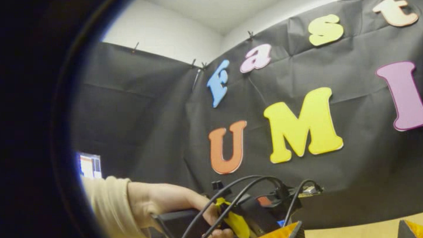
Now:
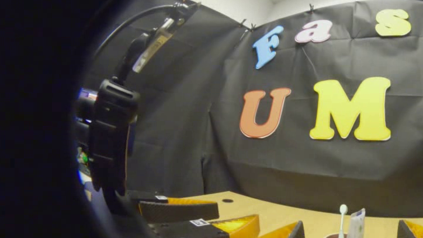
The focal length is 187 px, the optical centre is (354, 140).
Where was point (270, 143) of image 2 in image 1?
[240, 176]
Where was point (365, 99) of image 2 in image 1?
[311, 113]
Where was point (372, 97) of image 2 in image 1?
[317, 110]
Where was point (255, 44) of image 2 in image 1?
[208, 82]
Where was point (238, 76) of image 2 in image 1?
[200, 118]
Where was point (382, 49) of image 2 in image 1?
[319, 59]
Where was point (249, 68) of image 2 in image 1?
[208, 108]
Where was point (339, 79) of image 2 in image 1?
[284, 99]
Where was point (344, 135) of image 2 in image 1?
[300, 153]
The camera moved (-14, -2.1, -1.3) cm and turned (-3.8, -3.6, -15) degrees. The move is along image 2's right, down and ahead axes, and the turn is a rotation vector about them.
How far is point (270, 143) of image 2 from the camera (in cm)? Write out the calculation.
In image 1: (240, 176)
Lens distortion: too large to triangulate
Estimated depth ≈ 87.5 cm
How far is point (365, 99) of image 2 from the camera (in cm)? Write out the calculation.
In image 1: (311, 113)
Lens distortion: too large to triangulate
Estimated depth ≈ 81.8 cm
